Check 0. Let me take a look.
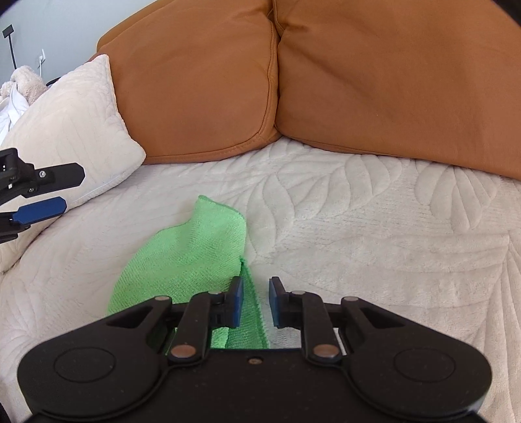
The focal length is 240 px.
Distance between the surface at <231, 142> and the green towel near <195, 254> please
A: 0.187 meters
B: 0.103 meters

A

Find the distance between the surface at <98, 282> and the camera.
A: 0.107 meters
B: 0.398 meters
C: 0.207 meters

C

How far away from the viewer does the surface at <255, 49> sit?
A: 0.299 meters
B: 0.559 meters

A

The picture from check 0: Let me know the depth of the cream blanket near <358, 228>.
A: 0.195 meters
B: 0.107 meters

A

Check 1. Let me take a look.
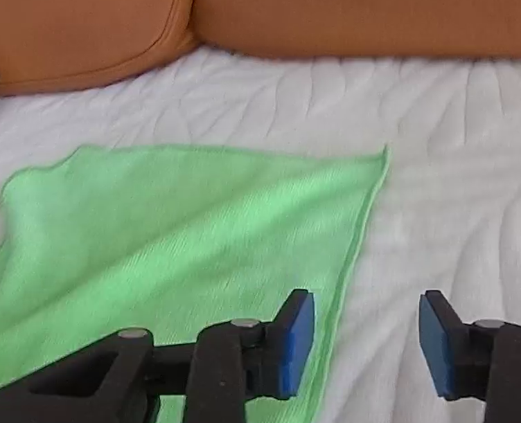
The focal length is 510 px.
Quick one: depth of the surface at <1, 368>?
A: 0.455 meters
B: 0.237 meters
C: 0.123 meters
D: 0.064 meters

B

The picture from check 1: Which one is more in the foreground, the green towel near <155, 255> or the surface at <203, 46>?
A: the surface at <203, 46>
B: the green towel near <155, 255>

B

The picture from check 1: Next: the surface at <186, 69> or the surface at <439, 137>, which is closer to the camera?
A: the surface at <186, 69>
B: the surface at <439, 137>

B

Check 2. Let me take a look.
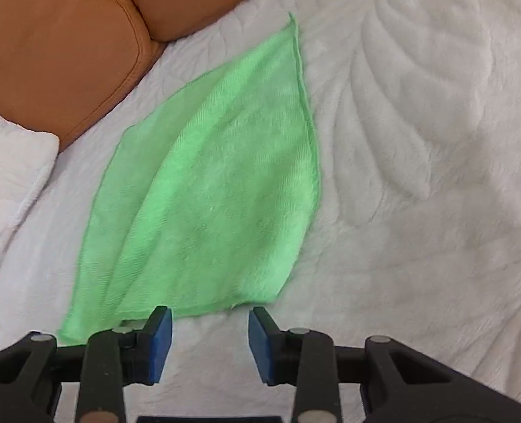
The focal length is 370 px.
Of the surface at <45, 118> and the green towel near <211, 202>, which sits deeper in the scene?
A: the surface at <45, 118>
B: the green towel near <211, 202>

A

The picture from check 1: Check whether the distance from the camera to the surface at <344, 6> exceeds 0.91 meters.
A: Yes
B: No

B

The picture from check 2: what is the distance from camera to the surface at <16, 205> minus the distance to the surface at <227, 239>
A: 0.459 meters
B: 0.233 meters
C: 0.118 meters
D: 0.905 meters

B

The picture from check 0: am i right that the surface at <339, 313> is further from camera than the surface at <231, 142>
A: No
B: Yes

A

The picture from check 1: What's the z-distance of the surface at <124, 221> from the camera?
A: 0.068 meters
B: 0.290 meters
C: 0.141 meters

B

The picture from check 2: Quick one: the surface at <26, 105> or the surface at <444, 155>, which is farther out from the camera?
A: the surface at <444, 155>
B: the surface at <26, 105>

B

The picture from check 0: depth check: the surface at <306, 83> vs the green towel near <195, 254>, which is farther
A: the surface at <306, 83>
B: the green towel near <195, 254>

A

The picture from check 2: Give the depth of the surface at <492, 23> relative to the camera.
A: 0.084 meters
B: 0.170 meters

B

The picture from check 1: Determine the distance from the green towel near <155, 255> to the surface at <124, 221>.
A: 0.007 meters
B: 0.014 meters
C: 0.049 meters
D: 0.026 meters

C

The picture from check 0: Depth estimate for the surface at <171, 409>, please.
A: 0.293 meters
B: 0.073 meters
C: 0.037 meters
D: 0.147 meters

C

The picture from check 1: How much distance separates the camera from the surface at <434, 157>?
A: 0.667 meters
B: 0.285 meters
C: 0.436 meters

B

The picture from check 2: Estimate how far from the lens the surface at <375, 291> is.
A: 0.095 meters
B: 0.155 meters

B

